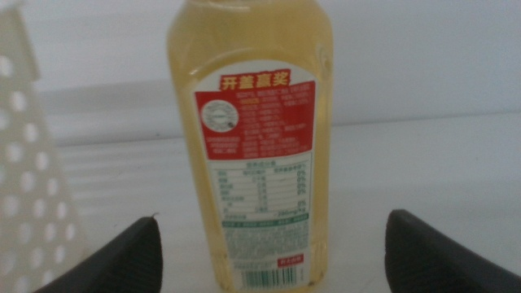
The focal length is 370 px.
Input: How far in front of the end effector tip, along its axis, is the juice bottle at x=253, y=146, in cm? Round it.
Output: About 3 cm
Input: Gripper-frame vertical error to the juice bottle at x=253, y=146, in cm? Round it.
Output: 2 cm up
